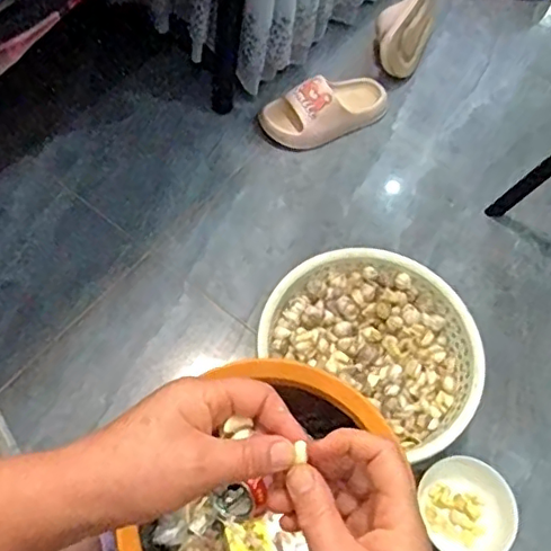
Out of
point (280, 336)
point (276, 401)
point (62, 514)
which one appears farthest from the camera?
point (280, 336)

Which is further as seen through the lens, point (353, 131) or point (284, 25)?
point (353, 131)

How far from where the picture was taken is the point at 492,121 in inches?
45.46

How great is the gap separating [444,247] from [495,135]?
26.8 cm

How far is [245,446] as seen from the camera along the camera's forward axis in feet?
1.132

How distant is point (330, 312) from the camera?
2.856ft

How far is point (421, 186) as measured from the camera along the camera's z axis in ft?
3.522

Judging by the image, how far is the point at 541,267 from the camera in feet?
3.316

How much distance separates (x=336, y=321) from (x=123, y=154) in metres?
0.473

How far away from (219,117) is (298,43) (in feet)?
0.612

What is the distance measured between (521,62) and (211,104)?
62.2 centimetres

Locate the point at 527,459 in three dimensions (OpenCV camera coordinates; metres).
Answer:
(0.345, 0.251, 0.865)

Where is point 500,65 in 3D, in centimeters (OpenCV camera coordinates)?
(44.1, -41.0, 122.7)

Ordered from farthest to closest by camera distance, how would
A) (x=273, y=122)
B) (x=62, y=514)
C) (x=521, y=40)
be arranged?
(x=521, y=40) > (x=273, y=122) > (x=62, y=514)

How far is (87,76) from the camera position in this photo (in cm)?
107.4

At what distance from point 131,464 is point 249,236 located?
696 millimetres

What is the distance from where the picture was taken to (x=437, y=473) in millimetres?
826

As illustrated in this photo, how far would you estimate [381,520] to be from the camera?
331 millimetres

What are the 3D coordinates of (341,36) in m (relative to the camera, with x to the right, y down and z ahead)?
(0.129, -0.465, 1.221)

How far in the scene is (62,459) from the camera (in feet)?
1.075

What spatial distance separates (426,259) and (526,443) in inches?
12.05

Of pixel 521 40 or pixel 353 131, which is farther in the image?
pixel 521 40

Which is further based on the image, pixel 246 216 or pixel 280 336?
pixel 246 216
